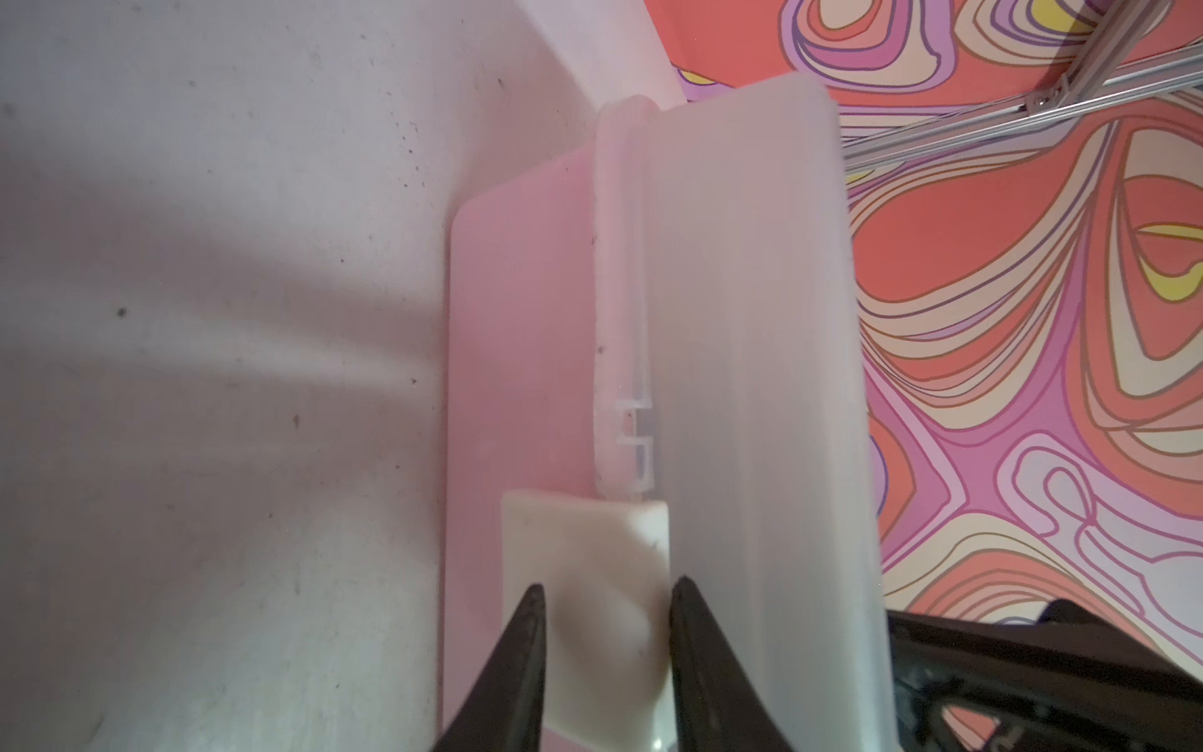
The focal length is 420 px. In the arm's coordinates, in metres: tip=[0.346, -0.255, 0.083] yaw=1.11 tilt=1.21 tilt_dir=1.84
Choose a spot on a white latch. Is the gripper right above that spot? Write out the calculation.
White latch: at (586, 553)
Going straight down, the gripper lands at: (602, 612)
Error right in the image ≈ -0.008 m
Error up in the image ≈ 0.013 m
Image right, in the arm's axes = (cos(yaw), sin(yaw)) = (cos(1.11), sin(1.11)) = (0.445, 0.896)
Image up, in the arm's axes = (-sin(yaw), cos(yaw)) = (-0.896, 0.445)
Move = error right × image right + error up × image up = -0.008 × (0.445, 0.896) + 0.013 × (-0.896, 0.445) = (-0.015, -0.001) m
Goal = tip + move = (0.346, -0.255) + (-0.015, -0.001) = (0.331, -0.256) m
Distance to move = √((-0.015)² + (-0.001)²) = 0.015 m
Lined up (within 0.02 m)? 0.015 < 0.02, so yes
